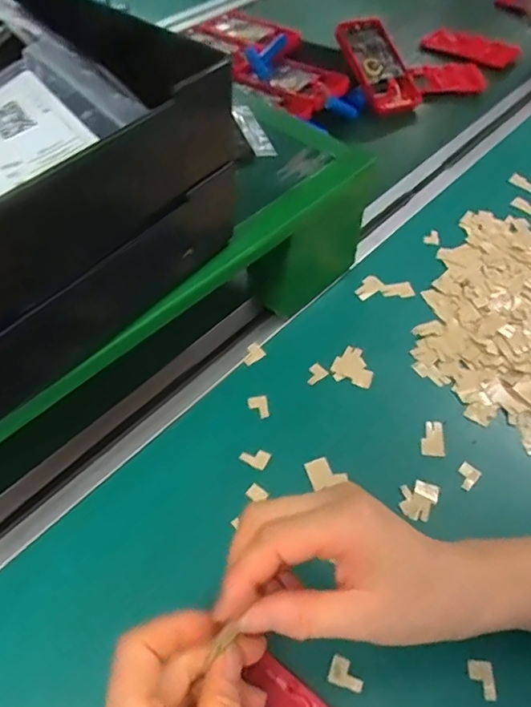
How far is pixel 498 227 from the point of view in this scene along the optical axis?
0.522 metres

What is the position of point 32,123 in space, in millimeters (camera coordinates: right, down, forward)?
(-100, -99, 239)

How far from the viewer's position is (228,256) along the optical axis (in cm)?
34.2

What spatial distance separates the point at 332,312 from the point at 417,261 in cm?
10.5

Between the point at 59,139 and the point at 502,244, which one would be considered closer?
the point at 59,139

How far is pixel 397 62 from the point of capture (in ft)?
2.150

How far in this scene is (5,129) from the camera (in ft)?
0.770

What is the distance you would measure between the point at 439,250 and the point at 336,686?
36.1cm

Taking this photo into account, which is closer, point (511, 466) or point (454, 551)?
point (454, 551)

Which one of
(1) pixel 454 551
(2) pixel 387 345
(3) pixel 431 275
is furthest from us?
(3) pixel 431 275

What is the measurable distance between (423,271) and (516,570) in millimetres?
281

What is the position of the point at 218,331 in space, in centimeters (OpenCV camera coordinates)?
(-3.9, -1.8, 45.7)

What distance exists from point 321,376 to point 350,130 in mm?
351

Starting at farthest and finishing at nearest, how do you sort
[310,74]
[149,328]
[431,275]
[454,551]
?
[310,74], [431,275], [149,328], [454,551]

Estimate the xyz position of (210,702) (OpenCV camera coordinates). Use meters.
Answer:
(-0.022, 0.139, 0.221)

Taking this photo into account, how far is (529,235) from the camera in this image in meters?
0.514

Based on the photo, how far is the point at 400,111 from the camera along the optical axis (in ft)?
2.111

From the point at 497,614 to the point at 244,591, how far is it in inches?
4.60

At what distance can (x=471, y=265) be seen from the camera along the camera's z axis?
48.9 cm

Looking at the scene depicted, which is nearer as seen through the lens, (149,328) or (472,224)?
(149,328)

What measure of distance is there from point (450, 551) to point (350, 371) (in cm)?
17.4

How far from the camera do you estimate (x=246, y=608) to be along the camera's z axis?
9.27 inches

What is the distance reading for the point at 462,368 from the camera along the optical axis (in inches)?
16.65
